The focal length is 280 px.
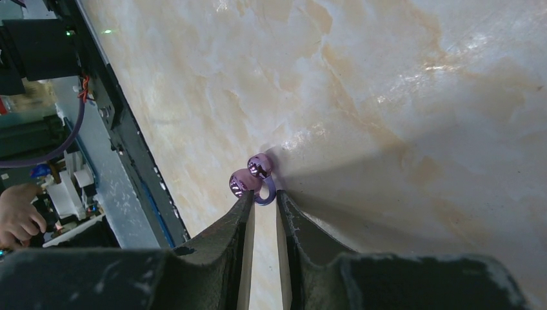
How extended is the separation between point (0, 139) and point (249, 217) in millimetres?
7127

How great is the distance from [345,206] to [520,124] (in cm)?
6.7

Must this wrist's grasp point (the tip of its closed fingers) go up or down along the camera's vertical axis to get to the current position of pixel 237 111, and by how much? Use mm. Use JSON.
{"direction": "up", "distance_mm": 46}

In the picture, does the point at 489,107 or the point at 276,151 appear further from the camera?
the point at 276,151

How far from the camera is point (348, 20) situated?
9.2 cm

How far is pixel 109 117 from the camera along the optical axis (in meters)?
0.334

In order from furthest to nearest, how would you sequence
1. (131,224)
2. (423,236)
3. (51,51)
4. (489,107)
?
(131,224) → (51,51) → (423,236) → (489,107)

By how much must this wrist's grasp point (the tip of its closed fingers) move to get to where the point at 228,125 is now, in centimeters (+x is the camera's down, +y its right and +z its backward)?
(-3.9, -2.3, -1.8)

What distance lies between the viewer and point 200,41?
15.8cm

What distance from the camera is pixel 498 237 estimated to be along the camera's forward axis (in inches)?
3.18

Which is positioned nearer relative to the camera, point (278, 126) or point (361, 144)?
point (361, 144)

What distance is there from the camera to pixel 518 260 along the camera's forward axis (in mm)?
79

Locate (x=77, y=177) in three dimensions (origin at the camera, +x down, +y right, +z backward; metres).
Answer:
(0.057, -0.533, -0.752)

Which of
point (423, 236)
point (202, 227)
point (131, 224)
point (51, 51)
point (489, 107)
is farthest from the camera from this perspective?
point (131, 224)

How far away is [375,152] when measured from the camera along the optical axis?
101 millimetres

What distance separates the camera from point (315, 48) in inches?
4.12

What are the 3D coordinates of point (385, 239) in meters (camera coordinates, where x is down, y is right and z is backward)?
(0.033, 0.045, -0.111)

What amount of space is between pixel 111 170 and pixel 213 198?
328mm

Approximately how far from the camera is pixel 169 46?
188 mm

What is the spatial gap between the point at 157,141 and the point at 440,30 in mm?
254

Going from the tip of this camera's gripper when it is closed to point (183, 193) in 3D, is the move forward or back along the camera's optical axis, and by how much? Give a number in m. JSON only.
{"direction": "forward", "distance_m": 0.117}

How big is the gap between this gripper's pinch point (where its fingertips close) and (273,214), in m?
0.020

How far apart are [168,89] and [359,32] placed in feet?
0.533

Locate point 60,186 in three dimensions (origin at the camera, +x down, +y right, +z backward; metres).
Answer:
(0.098, -0.701, -0.908)

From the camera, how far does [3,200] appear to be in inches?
30.75

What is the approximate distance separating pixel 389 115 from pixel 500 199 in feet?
0.127
